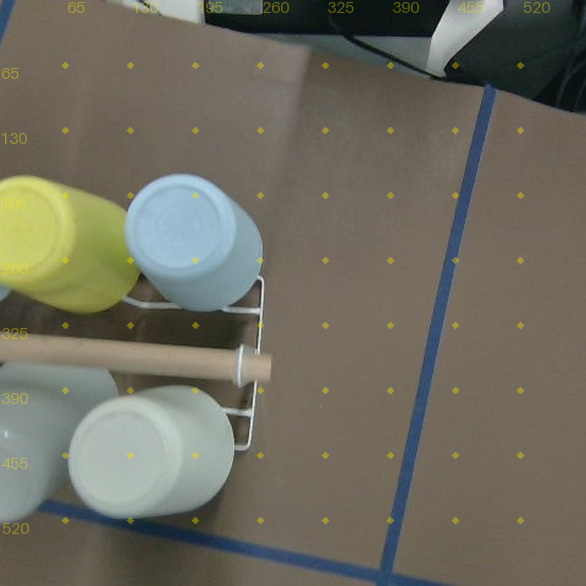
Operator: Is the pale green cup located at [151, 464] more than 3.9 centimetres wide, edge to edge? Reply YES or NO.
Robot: YES.
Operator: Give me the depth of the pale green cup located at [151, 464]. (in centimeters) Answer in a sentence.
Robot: The range from the camera to the pale green cup located at [151, 464] is 26.7 centimetres.
